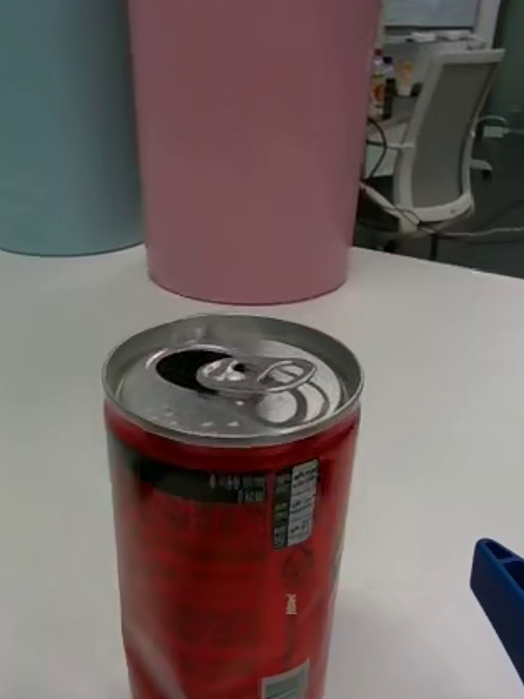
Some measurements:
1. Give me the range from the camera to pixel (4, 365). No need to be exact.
14 inches
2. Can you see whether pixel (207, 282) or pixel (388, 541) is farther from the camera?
Pixel (207, 282)
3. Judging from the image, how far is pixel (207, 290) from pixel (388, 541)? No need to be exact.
9 inches
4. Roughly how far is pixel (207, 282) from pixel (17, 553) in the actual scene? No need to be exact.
9 inches
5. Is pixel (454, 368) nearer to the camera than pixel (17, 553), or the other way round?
Pixel (17, 553)
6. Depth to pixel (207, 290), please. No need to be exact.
17 inches
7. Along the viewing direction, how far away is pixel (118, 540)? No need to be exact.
5 inches
